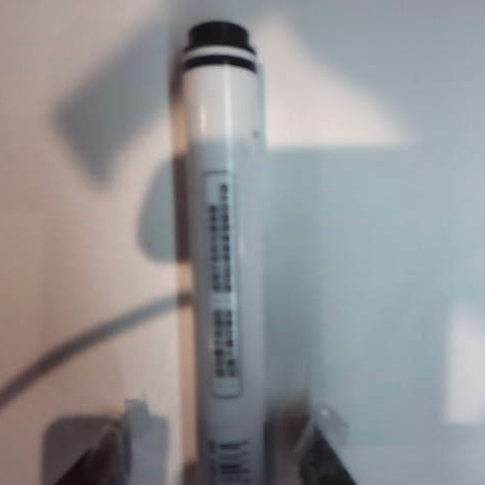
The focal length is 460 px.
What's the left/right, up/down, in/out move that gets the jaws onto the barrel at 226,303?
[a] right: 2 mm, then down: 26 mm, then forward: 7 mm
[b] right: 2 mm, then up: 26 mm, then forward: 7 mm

[b]

